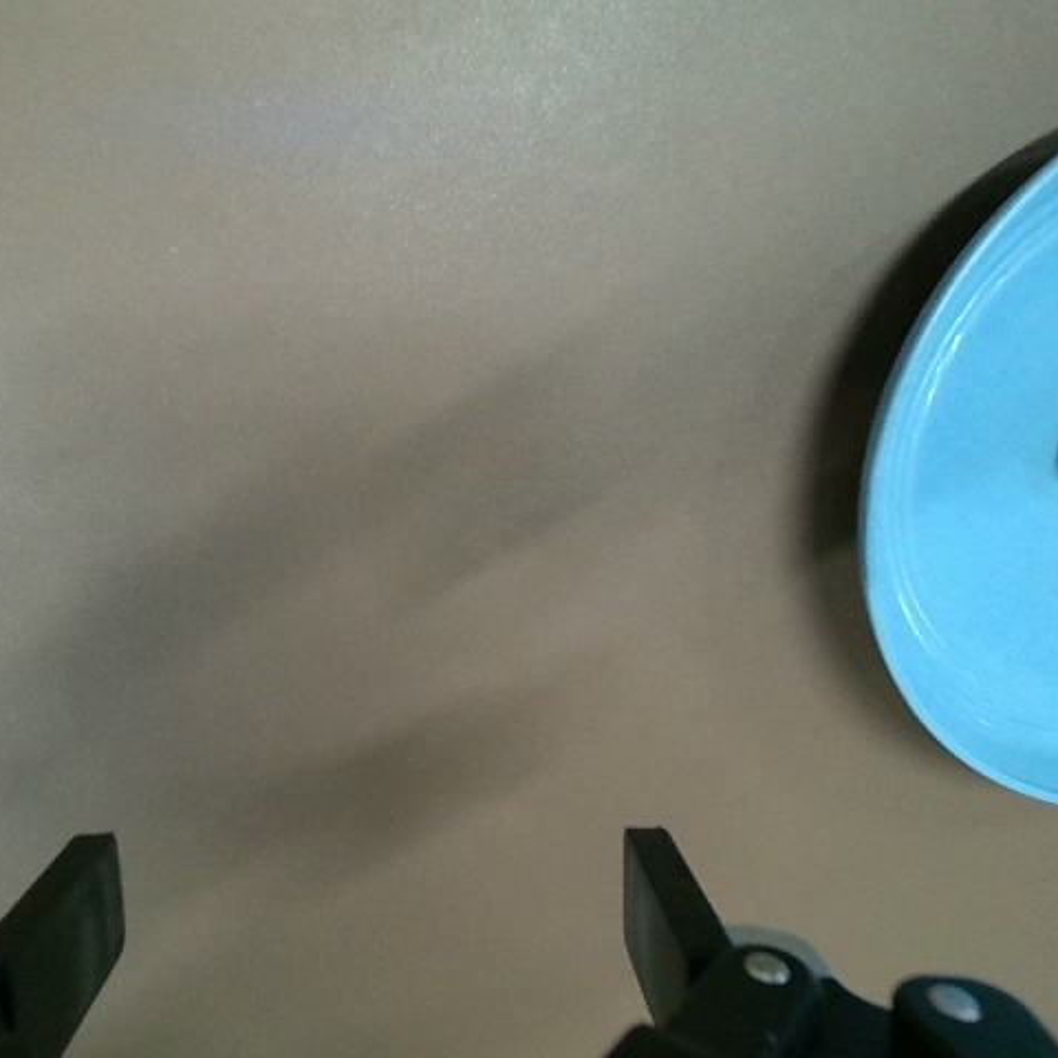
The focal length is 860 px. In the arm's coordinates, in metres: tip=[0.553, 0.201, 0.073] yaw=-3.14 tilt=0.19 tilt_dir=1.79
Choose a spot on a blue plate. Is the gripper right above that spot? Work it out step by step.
Blue plate: pixel (995, 552)
Spot straight below the gripper: (376, 664)
Error right in the image: about 0.171 m
Error up in the image: about 0.030 m
Image right, in the arm's axes = (cos(yaw), sin(yaw)) = (cos(-3.14), sin(-3.14)) = (-1.000, -0.002)
Image up, in the arm's axes = (-sin(yaw), cos(yaw)) = (0.002, -1.000)
Move = error right * image right + error up * image up = 0.171 * (-1.000, -0.002) + 0.030 * (0.002, -1.000) = (-0.171, -0.030) m
Target = tip + move = (0.553, 0.201) + (-0.171, -0.030) = (0.382, 0.171) m
Distance to move = sqrt((-0.171)^2 + (-0.030)^2) = 0.174 m
Lined up (within 0.02 m)? 0.174 >= 0.02, so no
